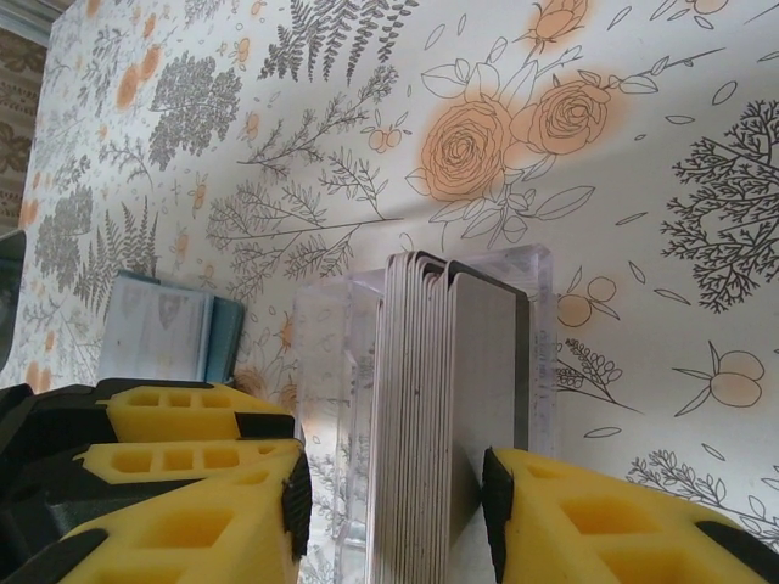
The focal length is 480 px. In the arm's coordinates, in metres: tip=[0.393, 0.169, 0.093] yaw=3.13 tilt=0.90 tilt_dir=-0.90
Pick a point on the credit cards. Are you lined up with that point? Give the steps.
Credit cards: at (457, 402)
Going straight down, the gripper lands at: (429, 466)
Gap right in the image ≈ 0.006 m
Gap up in the image ≈ 0.014 m
Image right, in the arm's axes = (cos(yaw), sin(yaw)) = (cos(3.13), sin(3.13)) = (-1.000, 0.012)
Image up, in the arm's axes = (-sin(yaw), cos(yaw)) = (-0.012, -1.000)
Move = gap right × image right + gap up × image up = 0.006 × (-1.000, 0.012) + 0.014 × (-0.012, -1.000) = (-0.006, -0.014) m
Target = tip + move = (0.393, 0.169) + (-0.006, -0.014) = (0.387, 0.155) m
Length of the move = √((-0.006)² + (-0.014)²) = 0.015 m
Lined up (within 0.02 m)? 0.015 < 0.02, so yes
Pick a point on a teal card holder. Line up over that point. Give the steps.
Teal card holder: at (171, 327)
Going straight down, the gripper lands at: (429, 466)
Gap right in the image ≈ -0.222 m
Gap up in the image ≈ 0.057 m
Image right, in the arm's axes = (cos(yaw), sin(yaw)) = (cos(3.13), sin(3.13)) = (-1.000, 0.012)
Image up, in the arm's axes = (-sin(yaw), cos(yaw)) = (-0.012, -1.000)
Move = gap right × image right + gap up × image up = -0.222 × (-1.000, 0.012) + 0.057 × (-0.012, -1.000) = (0.221, -0.060) m
Target = tip + move = (0.393, 0.169) + (0.221, -0.060) = (0.614, 0.109) m
Length of the move = √(0.221² + (-0.060)²) = 0.229 m
Lined up to begin with (within 0.02 m)? 0.229 ≥ 0.02, so no
